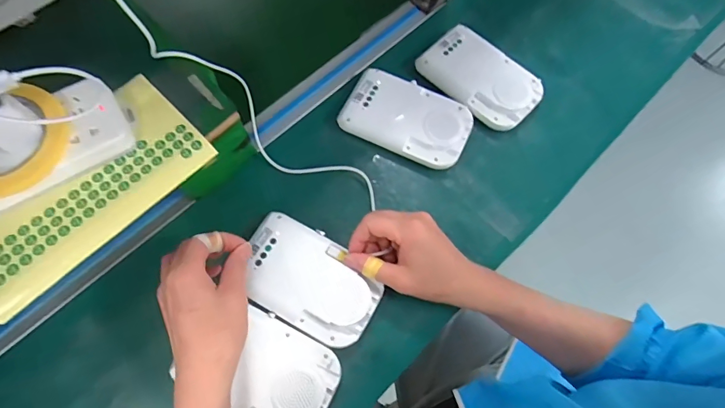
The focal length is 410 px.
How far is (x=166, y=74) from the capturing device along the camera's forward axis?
41.5 centimetres

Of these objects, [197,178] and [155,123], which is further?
[197,178]

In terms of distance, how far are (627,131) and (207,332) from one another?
186.2 cm

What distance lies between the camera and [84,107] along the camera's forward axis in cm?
36.7

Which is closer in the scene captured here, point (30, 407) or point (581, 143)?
point (30, 407)

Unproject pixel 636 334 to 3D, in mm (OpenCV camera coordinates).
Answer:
(261, 124, 397)

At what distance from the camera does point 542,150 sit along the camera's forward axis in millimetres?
513

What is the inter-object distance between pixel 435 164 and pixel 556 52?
0.860 feet

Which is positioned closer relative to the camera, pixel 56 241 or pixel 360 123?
pixel 56 241

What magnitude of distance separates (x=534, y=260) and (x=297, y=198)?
1990 mm

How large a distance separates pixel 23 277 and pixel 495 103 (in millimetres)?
510

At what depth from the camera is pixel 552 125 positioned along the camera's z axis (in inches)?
20.46

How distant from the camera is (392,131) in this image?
1.628 feet

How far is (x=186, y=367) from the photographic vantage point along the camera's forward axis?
0.320 m

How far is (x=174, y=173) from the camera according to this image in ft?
1.261

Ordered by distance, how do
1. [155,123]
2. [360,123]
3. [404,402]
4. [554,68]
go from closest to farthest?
[155,123], [360,123], [554,68], [404,402]

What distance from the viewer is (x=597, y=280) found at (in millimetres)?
2000

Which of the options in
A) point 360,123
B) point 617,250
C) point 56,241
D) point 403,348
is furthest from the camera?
point 617,250

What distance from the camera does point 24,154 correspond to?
1.136 feet

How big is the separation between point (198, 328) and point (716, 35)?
1.815 m

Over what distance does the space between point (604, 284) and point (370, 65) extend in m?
1.925

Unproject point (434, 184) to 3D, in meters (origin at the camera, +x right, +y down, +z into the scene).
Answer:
(0.088, -0.024, 0.506)

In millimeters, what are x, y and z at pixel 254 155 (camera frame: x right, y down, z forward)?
(-128, -58, 492)
